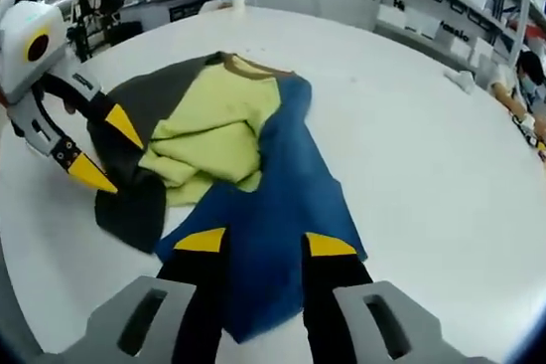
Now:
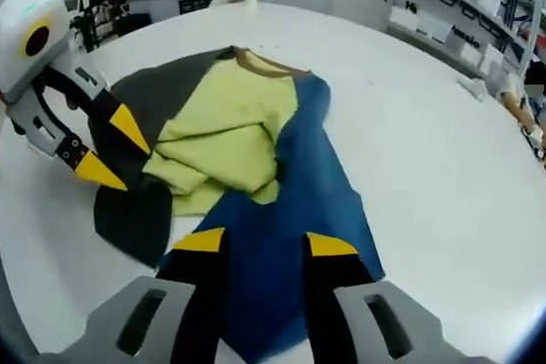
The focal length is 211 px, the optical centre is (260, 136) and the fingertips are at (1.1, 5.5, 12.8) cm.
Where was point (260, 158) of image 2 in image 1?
[245, 152]
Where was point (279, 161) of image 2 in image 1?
[262, 153]
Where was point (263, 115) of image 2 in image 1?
[247, 113]
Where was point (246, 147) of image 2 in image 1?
[232, 142]
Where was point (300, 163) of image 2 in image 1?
[281, 155]
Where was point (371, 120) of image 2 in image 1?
[353, 116]
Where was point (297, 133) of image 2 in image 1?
[278, 128]
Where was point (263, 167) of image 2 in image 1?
[248, 159]
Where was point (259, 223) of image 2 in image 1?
[246, 210]
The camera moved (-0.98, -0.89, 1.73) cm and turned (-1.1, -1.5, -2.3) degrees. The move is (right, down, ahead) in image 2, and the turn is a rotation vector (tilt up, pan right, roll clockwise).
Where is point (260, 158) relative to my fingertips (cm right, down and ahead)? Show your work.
In image 1: (245, 152)
Lens distortion: small
Without the rotation = (245, 152) rotated by (1.1, 1.5, 2.3) degrees = (250, 147)
Parallax in y = 147 - 158 = -11 px
Pixels from centre = 147 - 136 = 11 px
Depth = (focal length × move down - pixels from centre × move ahead) / parallax = (211 × (-0.89) - 11 × 1.73) / (-11) = (-187.79 - 19.03) / (-11) = -206.82 / (-11) = 18.8 cm
Right of the camera = (x - centre x) × depth / focal length = (260 - 260) × 18.8 / 211 = 0.0 cm
Down from the camera = (y - centre y) × depth / focal length = (158 - 136) × 18.8 / 211 = 2.0 cm
Offset = (right, down, depth) - fingertips = (0.0, 2.0, 18.8) - (1.1, 5.5, 12.8) = (-1.1, -3.5, 6.0) cm
Between the fingers? no
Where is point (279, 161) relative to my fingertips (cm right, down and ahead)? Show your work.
In image 1: (262, 153)
Lens distortion: small
Without the rotation = (262, 153) rotated by (1.1, 1.5, 2.3) degrees = (267, 149)
Parallax in x = 267 - 279 = -12 px
Pixels from centre = 267 - 260 = 7 px
Depth = (focal length × move right - pixels from centre × move ahead) / parallax = (211 × (-0.98) - 7 × 1.73) / (-12) = (-206.78 - 12.11) / (-12) = -218.89 / (-12) = 18.2 cm
Right of the camera = (x - centre x) × depth / focal length = (279 - 260) × 18.2 / 211 = 1.6 cm
Down from the camera = (y - centre y) × depth / focal length = (161 - 136) × 18.2 / 211 = 2.2 cm
Offset = (right, down, depth) - fingertips = (1.6, 2.2, 18.2) - (1.1, 5.5, 12.8) = (0.5, -3.3, 5.4) cm
Between the fingers? no
